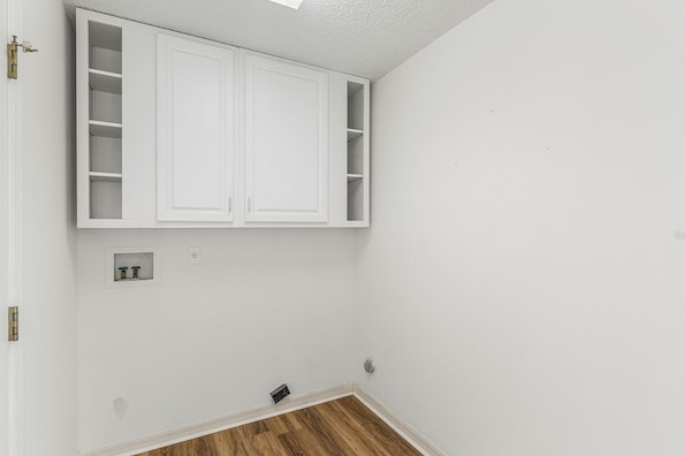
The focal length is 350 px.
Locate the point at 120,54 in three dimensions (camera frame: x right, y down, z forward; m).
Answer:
(-1.28, -1.00, 2.07)

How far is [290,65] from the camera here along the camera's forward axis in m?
2.22

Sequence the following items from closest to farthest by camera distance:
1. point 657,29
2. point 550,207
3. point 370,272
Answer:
point 657,29 → point 550,207 → point 370,272

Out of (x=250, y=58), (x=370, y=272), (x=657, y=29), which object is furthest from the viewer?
(x=370, y=272)

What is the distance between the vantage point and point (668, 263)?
1.07 metres

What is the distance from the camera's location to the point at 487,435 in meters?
1.67

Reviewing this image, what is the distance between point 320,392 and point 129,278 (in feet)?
5.02

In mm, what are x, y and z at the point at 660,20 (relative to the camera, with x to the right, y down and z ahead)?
(989, -646, 1090)

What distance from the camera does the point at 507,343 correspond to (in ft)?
5.19

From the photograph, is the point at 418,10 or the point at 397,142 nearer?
the point at 418,10

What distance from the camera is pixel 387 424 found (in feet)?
7.61

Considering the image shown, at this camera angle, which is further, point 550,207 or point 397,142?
point 397,142

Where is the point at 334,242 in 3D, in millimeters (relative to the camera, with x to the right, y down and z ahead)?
(-60, 112, 2675)

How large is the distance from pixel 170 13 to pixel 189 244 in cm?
124

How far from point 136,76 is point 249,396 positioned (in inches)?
80.4

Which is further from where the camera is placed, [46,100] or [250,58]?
[250,58]

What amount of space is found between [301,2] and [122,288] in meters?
1.80

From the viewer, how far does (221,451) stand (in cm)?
204

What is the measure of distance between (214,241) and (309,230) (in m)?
0.65

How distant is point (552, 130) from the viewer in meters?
1.41

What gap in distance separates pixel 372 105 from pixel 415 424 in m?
2.18

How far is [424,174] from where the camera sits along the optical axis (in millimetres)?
2078

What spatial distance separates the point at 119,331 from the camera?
2.02m
